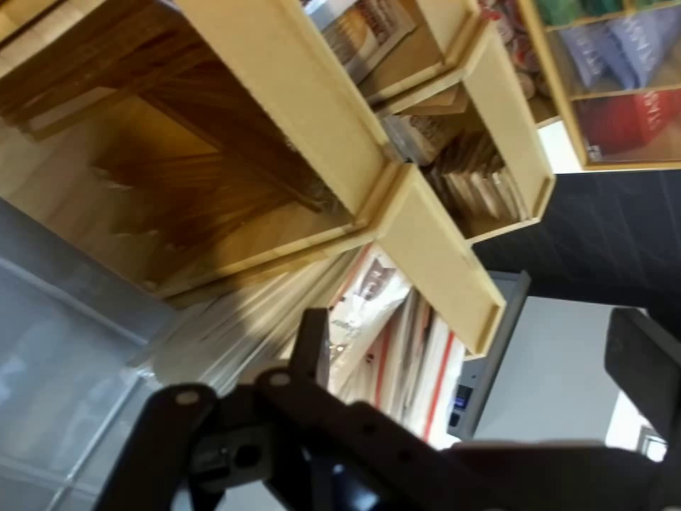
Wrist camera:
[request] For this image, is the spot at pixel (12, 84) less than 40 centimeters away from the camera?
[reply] yes
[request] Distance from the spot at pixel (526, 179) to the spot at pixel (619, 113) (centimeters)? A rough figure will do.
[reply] Best guess: 10 centimeters.
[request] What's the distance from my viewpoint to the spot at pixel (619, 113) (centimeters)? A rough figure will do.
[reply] The camera is 43 centimeters from the spot at pixel (619, 113).
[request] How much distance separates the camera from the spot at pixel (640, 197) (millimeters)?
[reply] Estimated at 1922 millimeters.
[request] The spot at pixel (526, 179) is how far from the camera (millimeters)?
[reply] 418 millimeters or so.
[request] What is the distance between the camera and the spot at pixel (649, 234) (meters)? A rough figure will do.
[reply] Looks like 2.08 meters.
